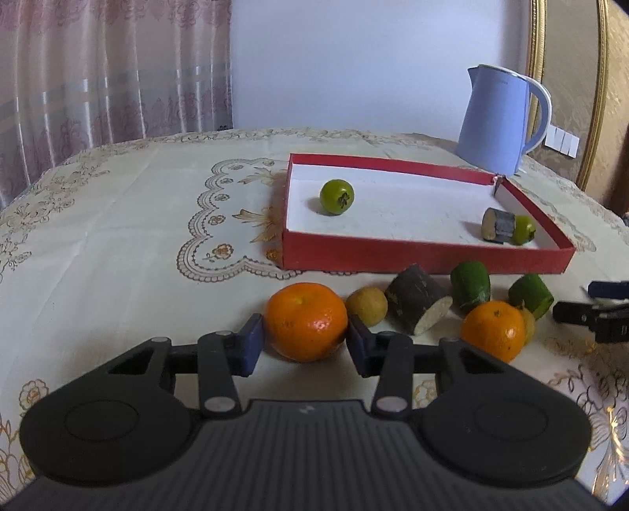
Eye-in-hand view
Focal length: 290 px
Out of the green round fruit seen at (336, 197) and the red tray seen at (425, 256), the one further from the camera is the green round fruit.
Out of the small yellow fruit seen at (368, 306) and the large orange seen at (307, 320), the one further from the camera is the small yellow fruit.
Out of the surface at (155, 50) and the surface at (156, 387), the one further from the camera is the surface at (155, 50).
